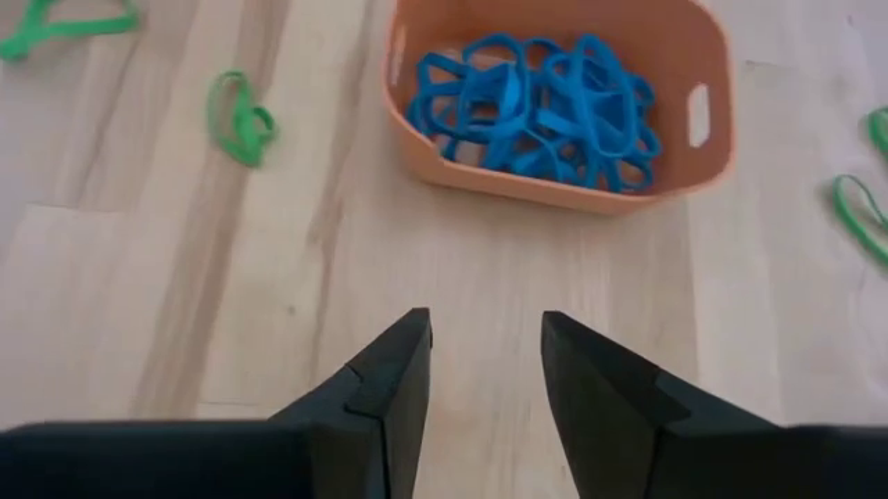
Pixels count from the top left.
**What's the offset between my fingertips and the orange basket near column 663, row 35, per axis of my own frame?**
9.8 cm right, 7.8 cm up, 15.2 cm forward

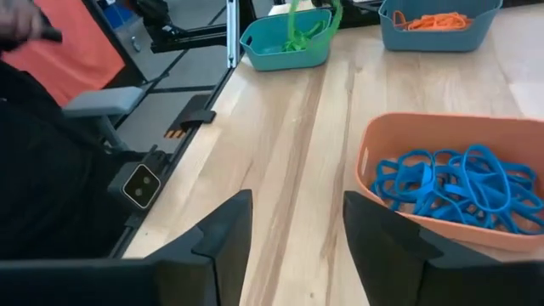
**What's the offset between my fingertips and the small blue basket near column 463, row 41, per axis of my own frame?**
26.1 cm right, 7.0 cm up, 32.6 cm forward

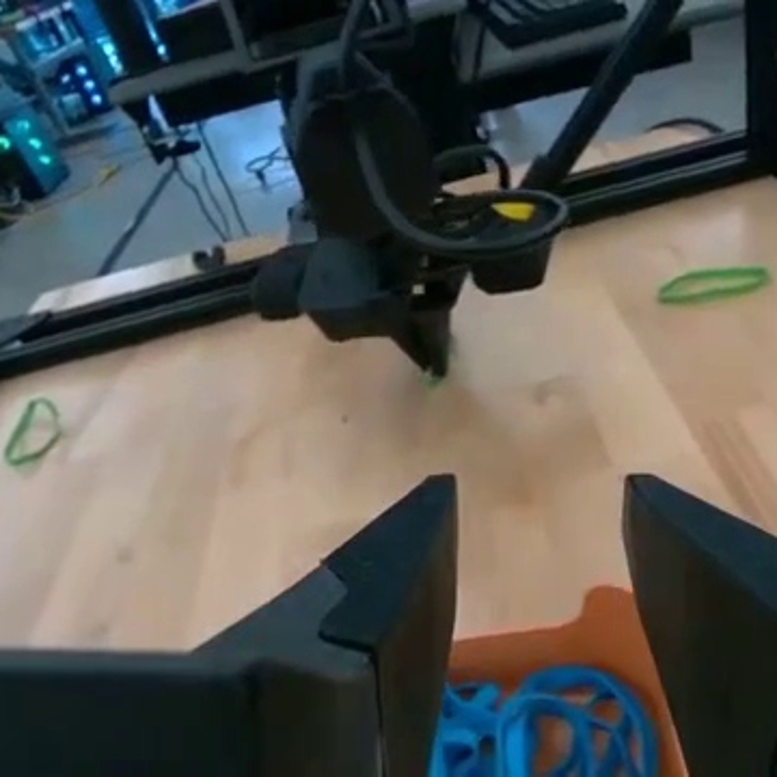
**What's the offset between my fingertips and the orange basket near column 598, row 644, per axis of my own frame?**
3.4 cm right, 12.6 cm down, 12.3 cm forward

